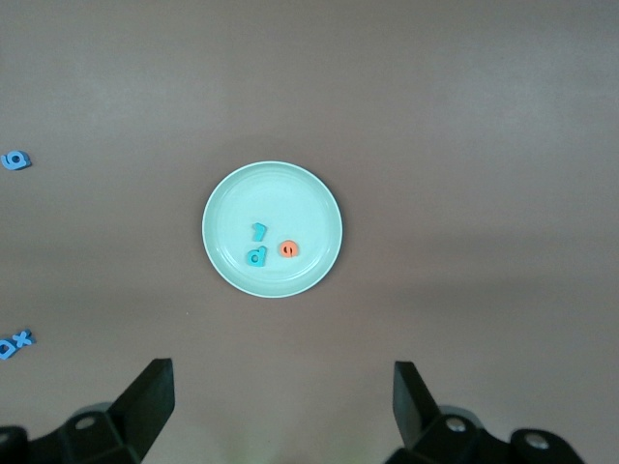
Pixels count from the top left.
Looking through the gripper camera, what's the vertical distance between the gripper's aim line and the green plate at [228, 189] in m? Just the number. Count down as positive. -0.078
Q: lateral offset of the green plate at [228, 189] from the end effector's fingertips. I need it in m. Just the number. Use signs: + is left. 0.104
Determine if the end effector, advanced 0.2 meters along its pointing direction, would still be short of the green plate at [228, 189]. yep
